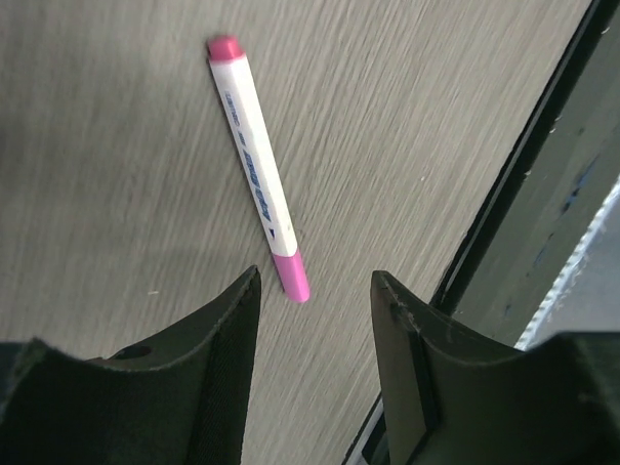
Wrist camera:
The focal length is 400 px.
lateral move to align with the black base rail at (533, 204): Right 14.6 cm
forward gap from the fingertips along the approach axis to the black base rail at (533, 204): 10.7 cm
TCP lateral offset to the pink-tipped white pen at (257, 166): Left 2.5 cm
estimated depth of the pink-tipped white pen at (257, 166): 16.2 cm
